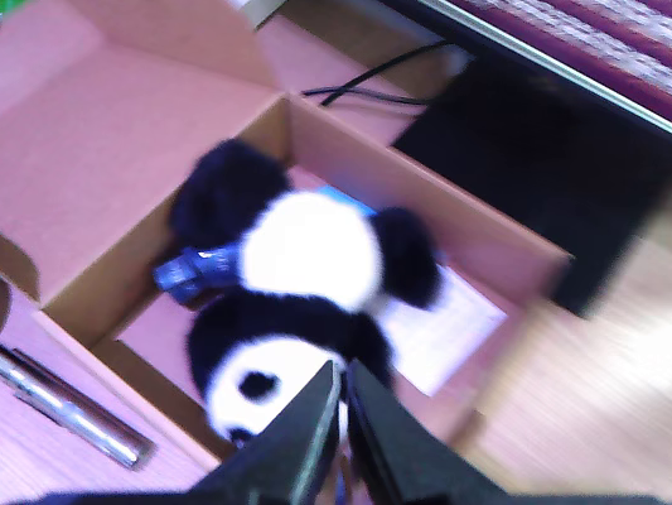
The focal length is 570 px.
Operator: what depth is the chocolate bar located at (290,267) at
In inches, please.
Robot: not in the image
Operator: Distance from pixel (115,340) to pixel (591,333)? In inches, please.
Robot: 11.9
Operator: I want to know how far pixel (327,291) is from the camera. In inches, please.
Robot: 11.9
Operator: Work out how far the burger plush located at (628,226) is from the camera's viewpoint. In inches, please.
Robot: no burger plush in view
